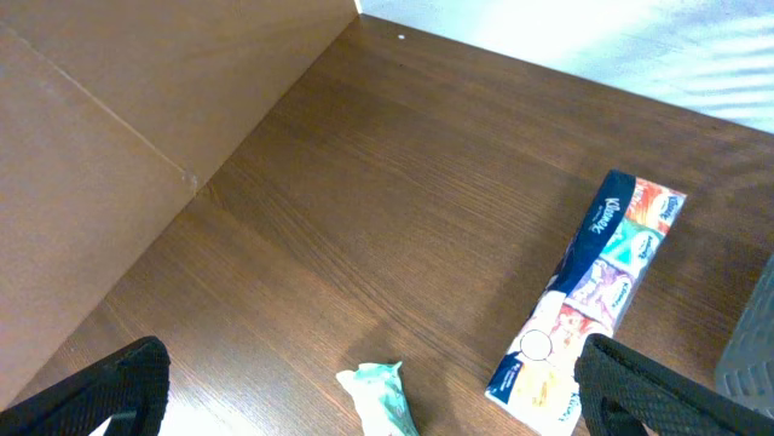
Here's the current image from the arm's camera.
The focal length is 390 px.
Input: If the image were mirrored left-to-right, which side would the long colourful tissue pack near x=635, y=207 be on relative to the mint green packet near x=371, y=383, right or left?
Output: left
Input: From the viewpoint of someone facing the lens, which side is the long colourful tissue pack near x=635, y=207 on when compared to the mint green packet near x=371, y=383, left or right?
Output: left
